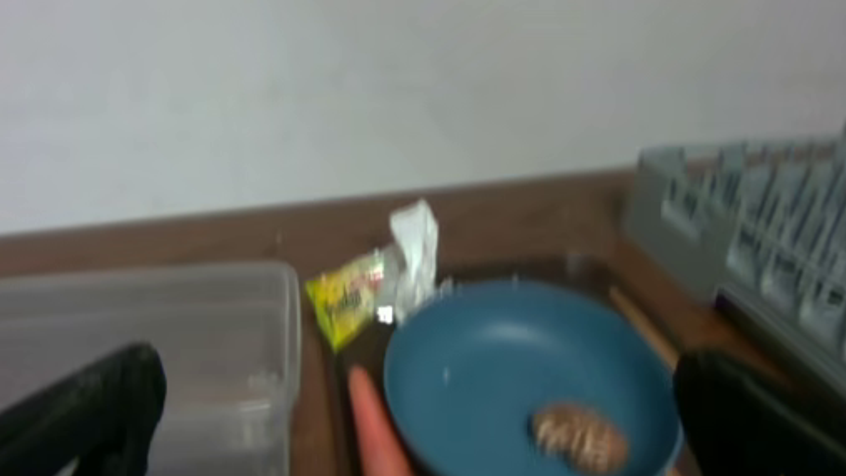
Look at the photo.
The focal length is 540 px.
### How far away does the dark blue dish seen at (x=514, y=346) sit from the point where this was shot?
17.8 inches or so.

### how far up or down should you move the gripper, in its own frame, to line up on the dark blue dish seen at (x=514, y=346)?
Shift 9.9 inches down.

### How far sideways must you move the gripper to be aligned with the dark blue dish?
3.0 inches to the right.

